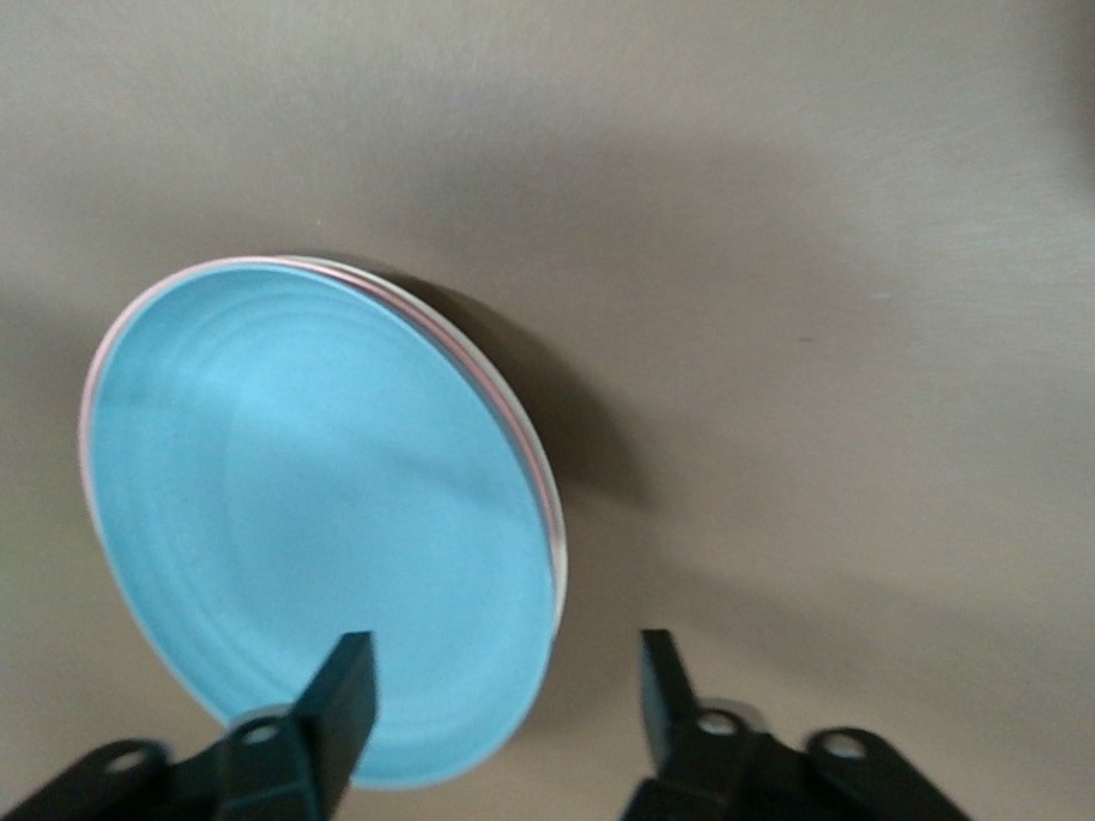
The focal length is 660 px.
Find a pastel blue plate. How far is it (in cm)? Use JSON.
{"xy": [313, 469], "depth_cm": 25.9}
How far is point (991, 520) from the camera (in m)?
0.195
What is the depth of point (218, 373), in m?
0.256
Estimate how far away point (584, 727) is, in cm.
26.7
